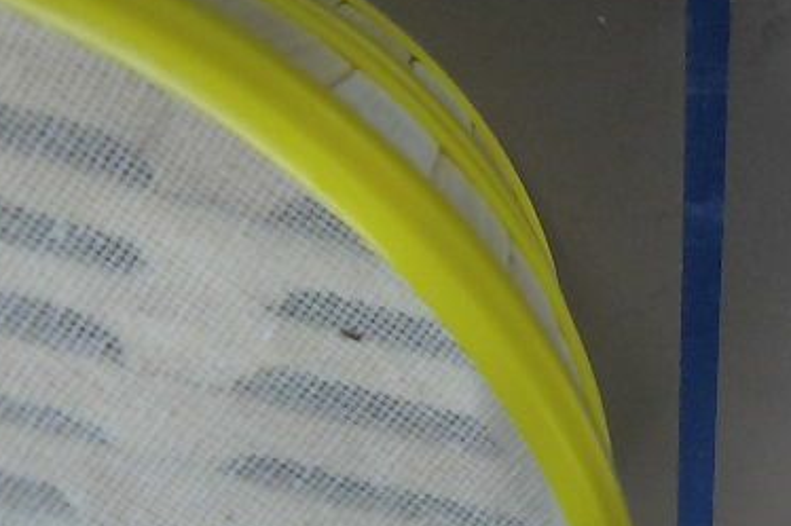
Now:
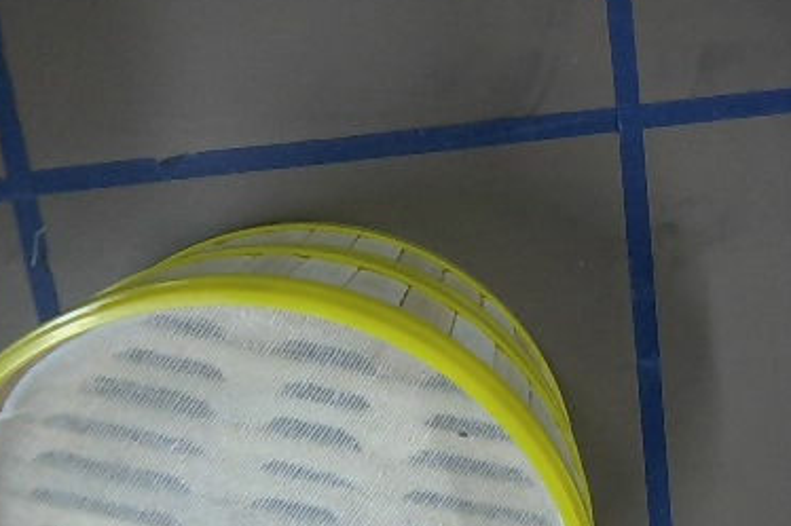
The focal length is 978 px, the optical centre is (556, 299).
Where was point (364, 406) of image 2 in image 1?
[126, 259]
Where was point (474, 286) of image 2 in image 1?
[397, 42]
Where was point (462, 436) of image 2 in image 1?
[349, 338]
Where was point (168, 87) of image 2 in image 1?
out of view
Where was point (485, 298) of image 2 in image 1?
[416, 65]
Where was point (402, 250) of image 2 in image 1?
out of view
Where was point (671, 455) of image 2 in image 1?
[726, 373]
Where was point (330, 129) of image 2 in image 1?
out of view
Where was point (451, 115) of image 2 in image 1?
out of view
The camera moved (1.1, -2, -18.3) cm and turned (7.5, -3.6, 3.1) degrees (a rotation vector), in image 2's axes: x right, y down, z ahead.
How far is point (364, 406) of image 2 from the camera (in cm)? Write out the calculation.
In image 1: (126, 259)
Lens distortion: small
With the camera's turn undone = (126, 259) rotated by (-7.5, 3.6, -3.1) degrees = (198, 408)
Shift in x = 198 - 364 = -166 px
Pixels from centre = 198 - 556 = -358 px
Depth = (focal length * move right - pixels from centre * move ahead) / shift = (978 * 1.1 - (-358) * (-18.3)) / (-166) = (1075.8 - 6551.4) / (-166) = -5475.6 / (-166) = 33.0 cm
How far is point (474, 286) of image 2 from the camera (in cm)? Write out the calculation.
In image 1: (397, 42)
Lens distortion: small
With the camera's turn undone = (397, 42) rotated by (-7.5, 3.6, -3.1) degrees = (453, 184)
Shift in y = 184 - 286 = -102 px
Pixels from centre = 184 - 299 = -115 px
Depth = (focal length * move down - pixels from centre * move ahead) / shift = (978 * (-2) - (-115) * (-18.3)) / (-102) = (-1956 - 2104.5) / (-102) = -4060.5 / (-102) = 39.8 cm
